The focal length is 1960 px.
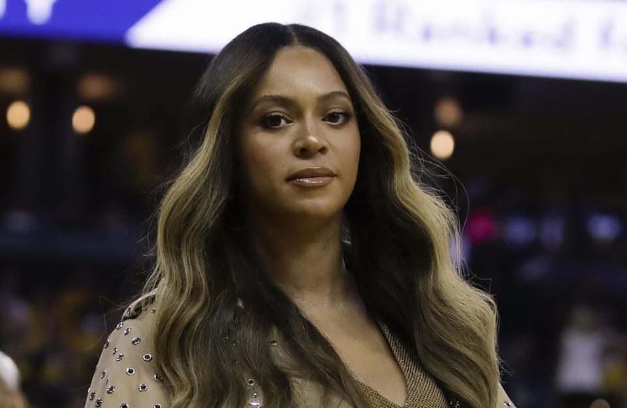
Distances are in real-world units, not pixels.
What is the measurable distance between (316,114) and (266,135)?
14 cm

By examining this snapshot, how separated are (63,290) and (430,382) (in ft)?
34.4

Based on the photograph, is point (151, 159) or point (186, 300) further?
point (151, 159)

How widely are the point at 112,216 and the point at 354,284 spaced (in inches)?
426

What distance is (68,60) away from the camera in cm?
1387

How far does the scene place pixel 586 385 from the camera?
13.9 metres

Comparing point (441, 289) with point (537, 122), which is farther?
point (537, 122)

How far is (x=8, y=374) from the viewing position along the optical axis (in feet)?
21.8

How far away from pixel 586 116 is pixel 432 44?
626cm

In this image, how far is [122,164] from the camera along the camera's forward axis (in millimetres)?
16422

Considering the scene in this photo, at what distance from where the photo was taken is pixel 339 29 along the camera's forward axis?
9.67 metres

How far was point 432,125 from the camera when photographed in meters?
14.1

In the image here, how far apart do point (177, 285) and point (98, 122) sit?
41.8 ft

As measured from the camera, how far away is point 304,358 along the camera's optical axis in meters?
4.12

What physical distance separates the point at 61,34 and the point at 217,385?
595cm

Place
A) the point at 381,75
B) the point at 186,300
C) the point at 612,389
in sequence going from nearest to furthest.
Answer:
the point at 186,300, the point at 381,75, the point at 612,389

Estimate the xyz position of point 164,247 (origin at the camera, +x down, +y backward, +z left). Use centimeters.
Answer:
(9, -428, 33)

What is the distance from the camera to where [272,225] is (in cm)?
448

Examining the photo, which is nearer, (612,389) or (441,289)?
(441,289)

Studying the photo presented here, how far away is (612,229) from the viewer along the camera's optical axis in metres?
16.7

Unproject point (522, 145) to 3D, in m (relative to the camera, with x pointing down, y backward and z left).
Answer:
(-0.56, -18.94, -2.02)

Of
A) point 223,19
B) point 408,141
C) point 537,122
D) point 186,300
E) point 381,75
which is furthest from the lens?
point 537,122

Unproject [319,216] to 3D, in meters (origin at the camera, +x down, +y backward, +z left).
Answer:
(0.03, -4.34, -0.01)
